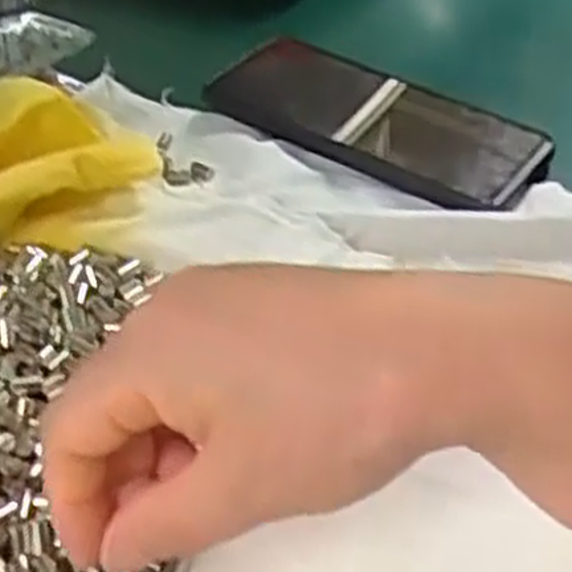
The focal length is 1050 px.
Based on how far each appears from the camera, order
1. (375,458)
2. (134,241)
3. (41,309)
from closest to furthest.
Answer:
(375,458) → (41,309) → (134,241)

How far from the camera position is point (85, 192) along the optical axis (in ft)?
1.472

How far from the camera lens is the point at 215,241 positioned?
1.426 ft

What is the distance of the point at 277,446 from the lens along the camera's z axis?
9.70 inches

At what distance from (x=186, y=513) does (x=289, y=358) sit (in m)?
0.048

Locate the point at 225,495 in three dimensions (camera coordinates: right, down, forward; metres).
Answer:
(-0.014, 0.050, 0.254)

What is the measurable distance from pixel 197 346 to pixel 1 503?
102 mm

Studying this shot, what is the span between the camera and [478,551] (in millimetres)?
312

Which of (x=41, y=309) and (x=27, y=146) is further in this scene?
(x=27, y=146)

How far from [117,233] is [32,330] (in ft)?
0.246

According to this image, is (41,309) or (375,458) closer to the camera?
(375,458)

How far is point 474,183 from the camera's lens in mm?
476

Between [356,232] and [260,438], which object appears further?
[356,232]

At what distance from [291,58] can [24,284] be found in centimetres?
20.5

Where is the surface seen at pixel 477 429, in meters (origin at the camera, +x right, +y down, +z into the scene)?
(0.044, 0.033, 0.247)

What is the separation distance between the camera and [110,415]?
261 millimetres

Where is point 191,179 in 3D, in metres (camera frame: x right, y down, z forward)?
(-0.044, -0.049, 0.482)

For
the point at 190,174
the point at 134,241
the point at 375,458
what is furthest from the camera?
the point at 190,174

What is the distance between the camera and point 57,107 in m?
0.448

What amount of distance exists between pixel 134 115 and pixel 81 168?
0.095 meters

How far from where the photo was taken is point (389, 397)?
9.49 inches

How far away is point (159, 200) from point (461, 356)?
9.58 inches

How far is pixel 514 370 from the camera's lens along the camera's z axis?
0.245 metres
